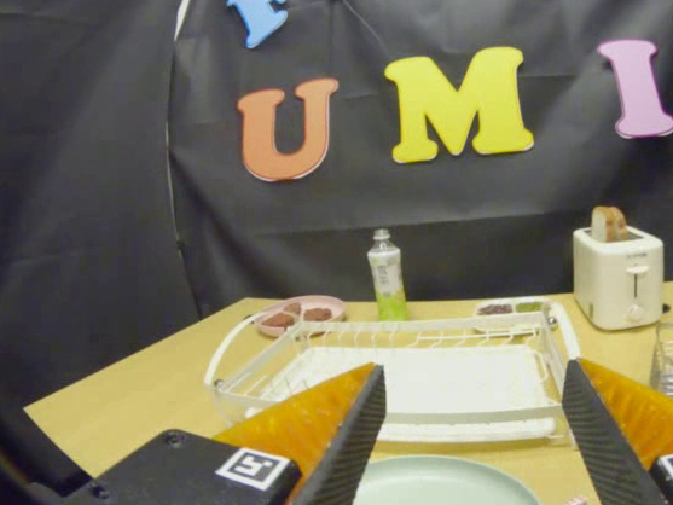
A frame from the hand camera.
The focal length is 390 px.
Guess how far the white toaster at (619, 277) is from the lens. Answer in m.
The camera is 0.479 m from the white toaster at (619, 277).
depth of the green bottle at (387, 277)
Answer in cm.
Around 71.9 cm.
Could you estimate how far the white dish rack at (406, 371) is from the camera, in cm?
Roughly 53.3 cm from the viewpoint.
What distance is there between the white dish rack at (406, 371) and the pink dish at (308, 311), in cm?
Around 37.3 cm.
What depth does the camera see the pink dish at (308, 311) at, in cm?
Approximately 86.8 cm.
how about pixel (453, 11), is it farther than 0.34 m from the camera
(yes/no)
Yes
